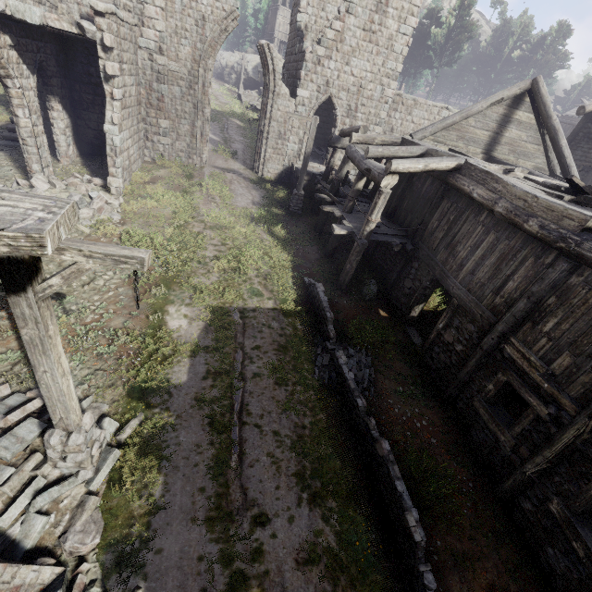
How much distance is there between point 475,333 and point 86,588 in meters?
9.55

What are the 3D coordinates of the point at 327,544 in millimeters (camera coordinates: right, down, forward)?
(588, 4576, 5453)

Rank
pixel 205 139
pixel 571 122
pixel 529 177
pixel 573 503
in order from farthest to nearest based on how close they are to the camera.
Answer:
1. pixel 571 122
2. pixel 205 139
3. pixel 529 177
4. pixel 573 503

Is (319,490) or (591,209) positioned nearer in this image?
(319,490)

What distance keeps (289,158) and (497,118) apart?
11364 mm

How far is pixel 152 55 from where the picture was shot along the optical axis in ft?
48.8

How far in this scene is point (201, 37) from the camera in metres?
15.2

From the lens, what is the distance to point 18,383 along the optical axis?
6.52 metres

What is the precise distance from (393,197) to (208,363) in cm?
1046

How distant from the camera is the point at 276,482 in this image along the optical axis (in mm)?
6066

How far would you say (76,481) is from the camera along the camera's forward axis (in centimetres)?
517

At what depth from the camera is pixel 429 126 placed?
13016 mm

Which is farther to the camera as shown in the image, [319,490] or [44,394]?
[319,490]

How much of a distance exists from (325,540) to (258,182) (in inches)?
694

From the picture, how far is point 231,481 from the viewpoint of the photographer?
5.92 meters

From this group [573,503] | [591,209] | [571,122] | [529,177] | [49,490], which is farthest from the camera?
[571,122]

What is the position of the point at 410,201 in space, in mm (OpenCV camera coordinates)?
(4562, -3786, 11820)

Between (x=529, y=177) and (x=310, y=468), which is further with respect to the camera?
(x=529, y=177)

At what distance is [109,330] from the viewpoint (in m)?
8.10

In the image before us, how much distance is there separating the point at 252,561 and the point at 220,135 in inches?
1044

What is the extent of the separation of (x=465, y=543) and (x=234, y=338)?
712 cm

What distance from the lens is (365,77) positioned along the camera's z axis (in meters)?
17.7

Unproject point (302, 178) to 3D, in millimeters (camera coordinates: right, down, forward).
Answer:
(367, -6189, 15656)
